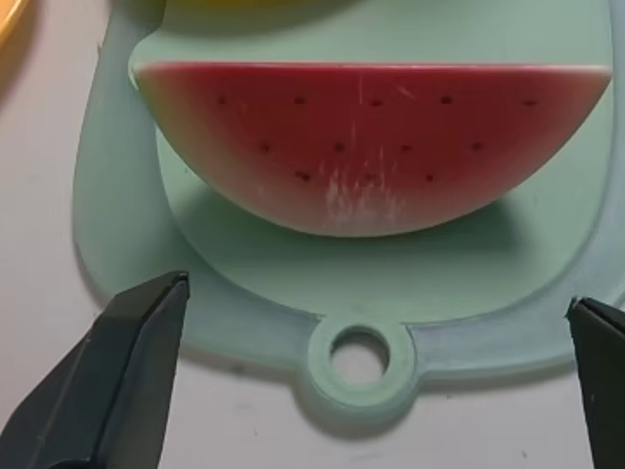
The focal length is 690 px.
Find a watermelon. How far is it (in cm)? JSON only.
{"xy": [328, 149], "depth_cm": 19.4}
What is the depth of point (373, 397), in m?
0.218
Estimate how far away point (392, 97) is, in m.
0.180
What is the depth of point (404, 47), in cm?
27.8
